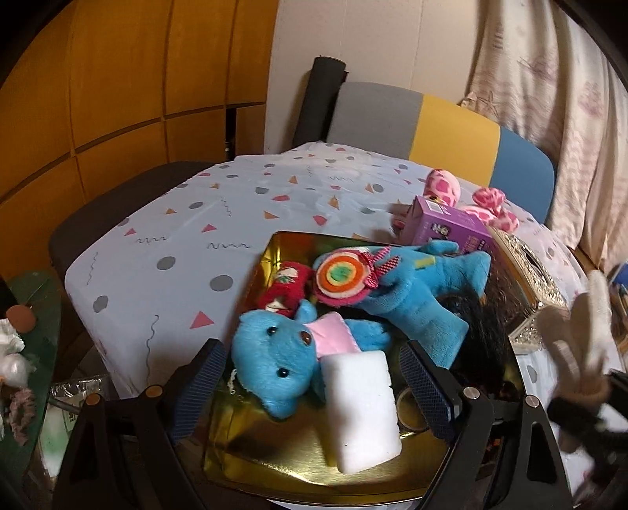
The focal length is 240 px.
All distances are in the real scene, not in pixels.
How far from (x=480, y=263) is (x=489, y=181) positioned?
89.8 centimetres

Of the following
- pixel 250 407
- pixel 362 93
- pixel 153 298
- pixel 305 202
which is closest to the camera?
pixel 250 407

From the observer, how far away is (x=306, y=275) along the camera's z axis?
259 millimetres

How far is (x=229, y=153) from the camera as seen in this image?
1.126 meters

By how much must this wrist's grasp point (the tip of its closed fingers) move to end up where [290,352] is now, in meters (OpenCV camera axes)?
(-0.014, 0.017, 0.024)

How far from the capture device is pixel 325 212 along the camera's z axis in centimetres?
44.1

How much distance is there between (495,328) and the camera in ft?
0.555

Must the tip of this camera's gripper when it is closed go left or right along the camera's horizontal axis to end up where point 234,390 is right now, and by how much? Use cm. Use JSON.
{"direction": "left", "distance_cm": 6.3}

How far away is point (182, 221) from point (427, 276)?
1.349ft

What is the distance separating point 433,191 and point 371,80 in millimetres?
1026

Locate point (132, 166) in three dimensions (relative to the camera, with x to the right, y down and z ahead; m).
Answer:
(-0.627, -0.376, 0.604)

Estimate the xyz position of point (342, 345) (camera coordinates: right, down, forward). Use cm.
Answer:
(2.7, 6.3, 20.4)

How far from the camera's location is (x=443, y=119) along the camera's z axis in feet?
2.468

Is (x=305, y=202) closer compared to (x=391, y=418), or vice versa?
(x=391, y=418)

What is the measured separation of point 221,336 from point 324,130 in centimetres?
111.4

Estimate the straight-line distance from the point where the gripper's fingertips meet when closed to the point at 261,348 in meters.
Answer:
0.050

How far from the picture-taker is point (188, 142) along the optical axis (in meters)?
0.820

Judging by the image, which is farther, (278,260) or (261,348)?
(278,260)

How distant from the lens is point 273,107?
1212 millimetres

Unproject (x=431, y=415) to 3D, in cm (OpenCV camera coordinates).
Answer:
(4.6, 5.4, 7.2)

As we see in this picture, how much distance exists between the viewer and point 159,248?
0.332m

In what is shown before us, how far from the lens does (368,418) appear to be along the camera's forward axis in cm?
15.2

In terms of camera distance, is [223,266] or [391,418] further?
[223,266]

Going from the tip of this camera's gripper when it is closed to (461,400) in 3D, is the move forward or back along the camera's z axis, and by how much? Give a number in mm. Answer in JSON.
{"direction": "back", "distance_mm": 66}

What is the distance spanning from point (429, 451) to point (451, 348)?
10.5 centimetres

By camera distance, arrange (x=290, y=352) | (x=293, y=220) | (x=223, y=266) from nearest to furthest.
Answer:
1. (x=290, y=352)
2. (x=223, y=266)
3. (x=293, y=220)

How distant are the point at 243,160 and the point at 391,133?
0.631 m
